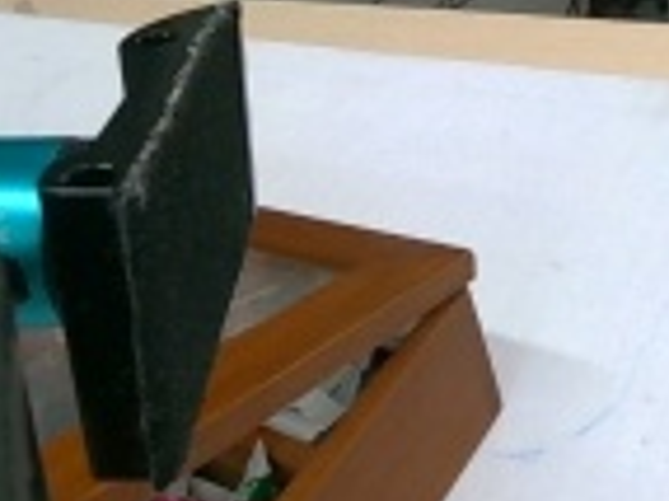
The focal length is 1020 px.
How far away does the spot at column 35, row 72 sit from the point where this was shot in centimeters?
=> approx. 64.4 cm
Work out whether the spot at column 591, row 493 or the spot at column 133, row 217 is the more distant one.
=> the spot at column 591, row 493
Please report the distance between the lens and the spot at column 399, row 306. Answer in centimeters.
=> approx. 27.5 cm
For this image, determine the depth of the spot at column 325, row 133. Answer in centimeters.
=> approx. 48.1 cm
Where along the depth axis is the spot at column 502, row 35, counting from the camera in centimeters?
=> approx. 52.4 cm
